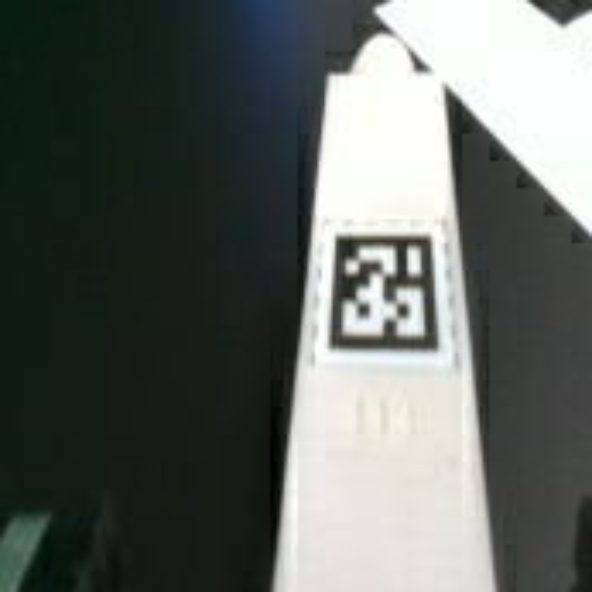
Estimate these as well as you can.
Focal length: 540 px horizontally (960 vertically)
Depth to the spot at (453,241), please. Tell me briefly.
Roughly 10.9 cm from the viewpoint.
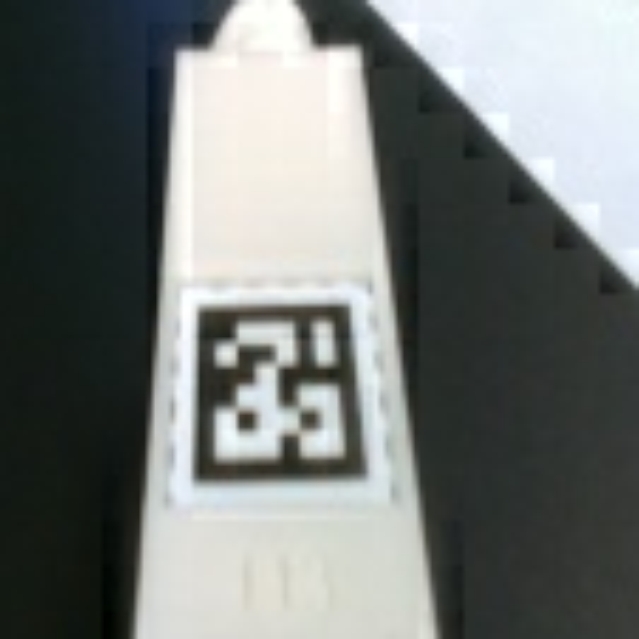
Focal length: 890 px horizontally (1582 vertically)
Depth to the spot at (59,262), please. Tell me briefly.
Roughly 18.3 cm from the viewpoint.
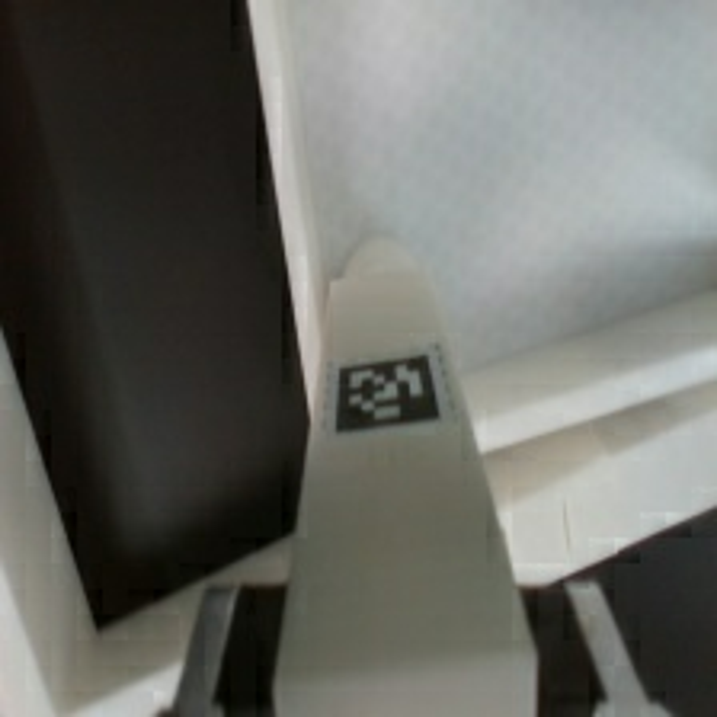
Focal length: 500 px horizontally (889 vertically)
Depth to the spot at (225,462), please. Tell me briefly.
Roughly 20.0 cm from the viewpoint.
